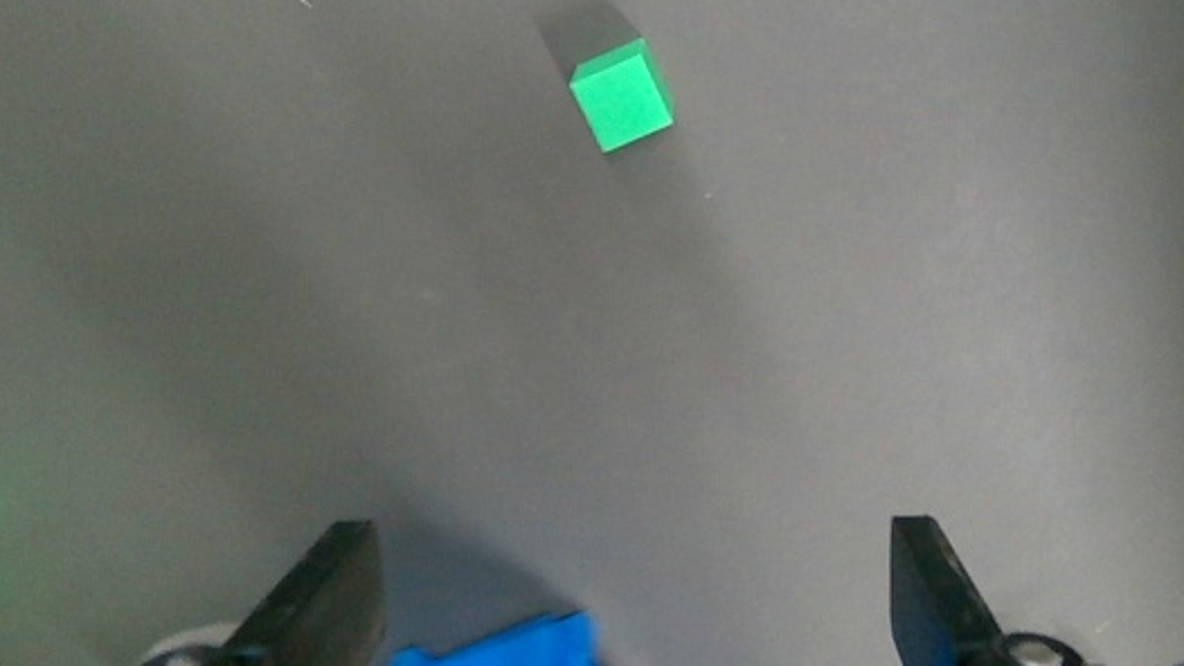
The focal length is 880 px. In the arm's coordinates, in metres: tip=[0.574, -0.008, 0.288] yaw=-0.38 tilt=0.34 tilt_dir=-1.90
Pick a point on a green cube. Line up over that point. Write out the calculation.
Green cube: at (622, 100)
Going straight down, the gripper lands at: (659, 125)
Gap right in the image ≈ -0.016 m
Gap up in the image ≈ 0.022 m
Image right, in the arm's axes = (cos(yaw), sin(yaw)) = (cos(-0.38), sin(-0.38)) = (0.929, -0.371)
Image up, in the arm's axes = (-sin(yaw), cos(yaw)) = (0.371, 0.929)
Move = gap right × image right + gap up × image up = -0.016 × (0.929, -0.371) + 0.022 × (0.371, 0.929) = (-0.007, 0.026) m
Goal = tip + move = (0.574, -0.008) + (-0.007, 0.026) = (0.567, 0.018) m
Distance to move = √((-0.007)² + 0.026²) = 0.027 m
Lined up already (within 0.02 m)? 0.027 ≥ 0.02, so no
